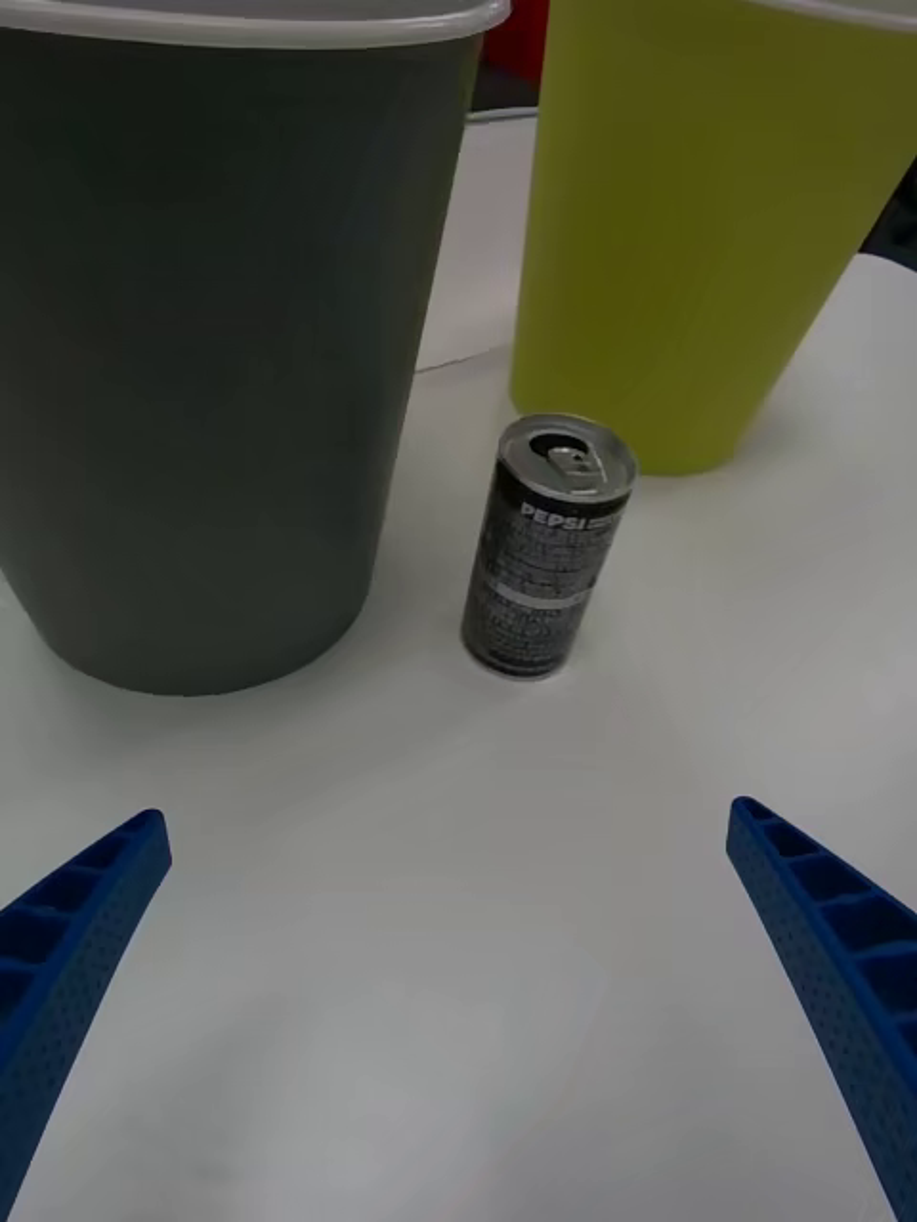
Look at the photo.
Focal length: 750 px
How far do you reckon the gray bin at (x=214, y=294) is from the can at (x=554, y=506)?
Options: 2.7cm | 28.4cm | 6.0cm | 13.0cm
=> 13.0cm
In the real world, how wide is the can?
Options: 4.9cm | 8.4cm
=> 4.9cm
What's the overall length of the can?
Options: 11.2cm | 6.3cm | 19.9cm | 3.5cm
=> 11.2cm
